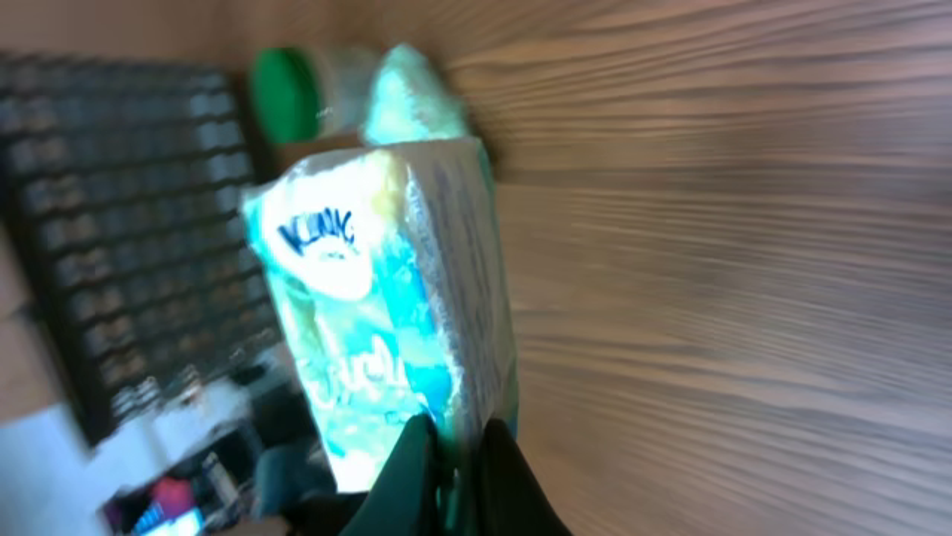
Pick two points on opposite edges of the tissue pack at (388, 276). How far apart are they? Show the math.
True span ≈ 4.8 cm
Opposite edges: (353, 150), (428, 414)
Span in pixels = √((428 - 353)² + (414 - 150)²) = 274 px
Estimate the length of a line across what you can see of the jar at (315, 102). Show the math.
True span ≈ 5.9 cm
Opposite edges: (315, 49), (315, 137)
Span in pixels = 137 - 49 = 88 px
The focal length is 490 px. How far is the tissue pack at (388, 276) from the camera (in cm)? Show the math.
Depth = focal length · true span / span in pixels = 490 · 4.8 / 274 = 8.6 cm
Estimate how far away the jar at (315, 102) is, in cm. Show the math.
Depth = focal length · true span / span in pixels = 490 · 5.9 / 88 = 32.9 cm
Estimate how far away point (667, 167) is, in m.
0.23
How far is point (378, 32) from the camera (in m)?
0.37
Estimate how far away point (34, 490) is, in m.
3.02
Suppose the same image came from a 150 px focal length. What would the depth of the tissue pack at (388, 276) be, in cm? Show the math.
Depth = focal length · true span / span in pixels = 150 · 4.8 / 274 = 2.6 cm
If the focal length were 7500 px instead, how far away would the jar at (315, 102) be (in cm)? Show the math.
Depth = focal length · true span / span in pixels = 7500 · 5.9 / 88 = 502.8 cm
